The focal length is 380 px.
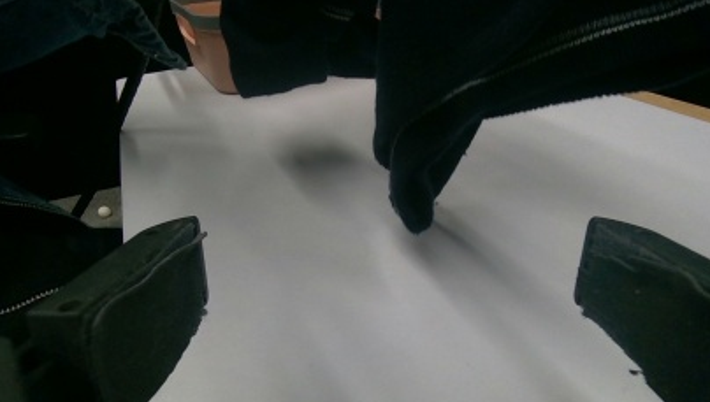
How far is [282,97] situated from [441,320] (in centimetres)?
34.0

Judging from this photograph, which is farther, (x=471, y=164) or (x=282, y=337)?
(x=471, y=164)

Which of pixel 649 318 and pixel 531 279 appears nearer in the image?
pixel 649 318

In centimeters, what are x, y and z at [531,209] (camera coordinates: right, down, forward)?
(12.2, 0.6, 26.1)

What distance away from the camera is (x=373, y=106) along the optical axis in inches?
16.52

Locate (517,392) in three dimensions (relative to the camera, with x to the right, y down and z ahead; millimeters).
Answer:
(68, 81, 158)

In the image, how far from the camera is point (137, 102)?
440mm

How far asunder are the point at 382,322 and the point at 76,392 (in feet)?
0.493

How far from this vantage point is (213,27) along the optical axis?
0.412 metres

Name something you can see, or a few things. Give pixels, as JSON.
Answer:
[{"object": "garment", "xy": [417, 204]}]

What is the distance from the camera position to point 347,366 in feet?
0.564

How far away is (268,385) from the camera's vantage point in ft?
0.545

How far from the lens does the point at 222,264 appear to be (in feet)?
0.752

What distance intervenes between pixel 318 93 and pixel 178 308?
1.336 feet

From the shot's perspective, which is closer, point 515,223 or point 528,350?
point 528,350

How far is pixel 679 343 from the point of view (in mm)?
65

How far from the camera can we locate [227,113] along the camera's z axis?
0.414 meters
